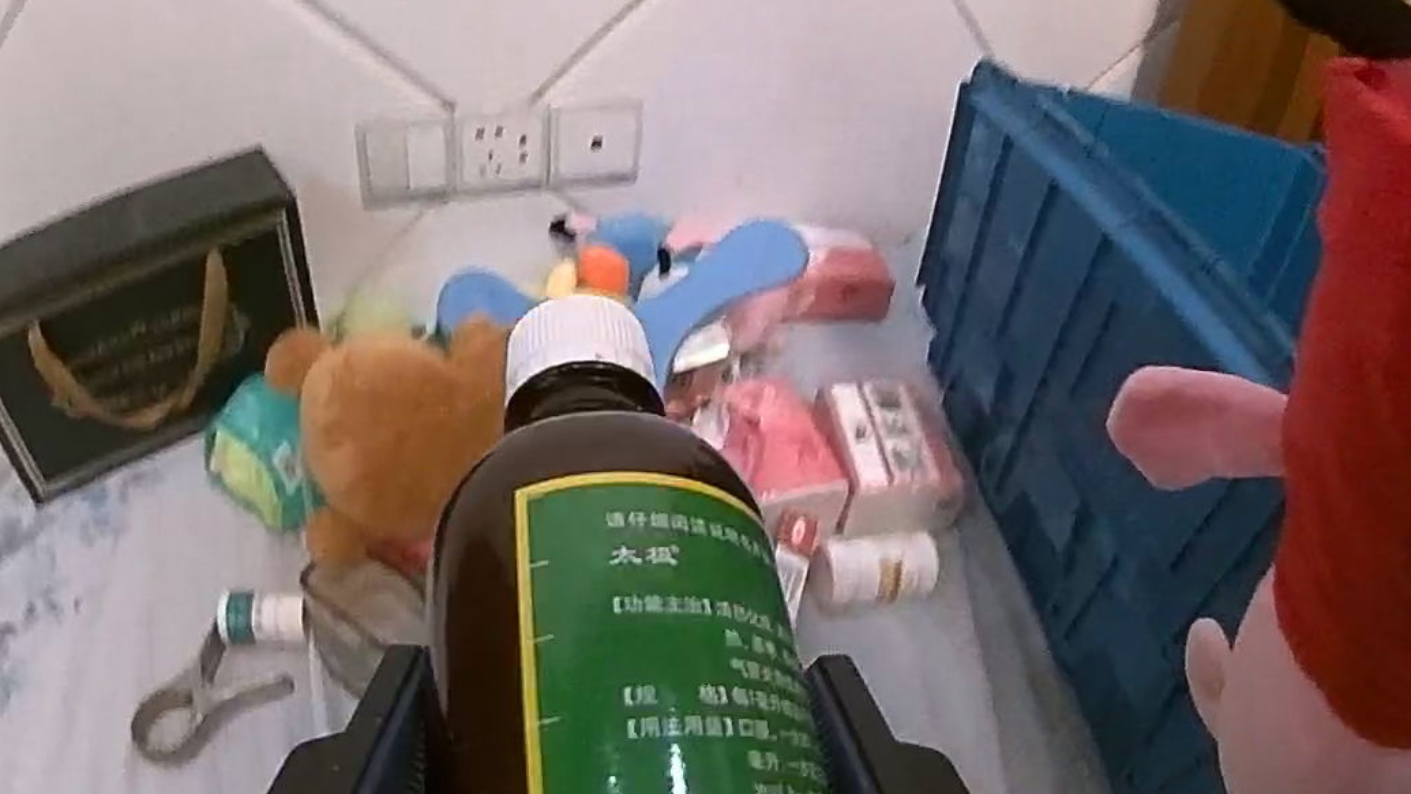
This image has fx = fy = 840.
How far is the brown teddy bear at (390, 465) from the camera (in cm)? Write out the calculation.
Actual size ≈ 12.8 cm
Edge pixels: (384, 331), (395, 546)
Apparent size = √((395 − 384)² + (546 − 331)²) = 215 px
Distance from the camera = focal length × actual size ÷ apparent size = 840 × 12.8 ÷ 215 = 50.0 cm
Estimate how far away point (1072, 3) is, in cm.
70.9
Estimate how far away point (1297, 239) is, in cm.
57.0
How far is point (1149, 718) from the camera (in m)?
0.369
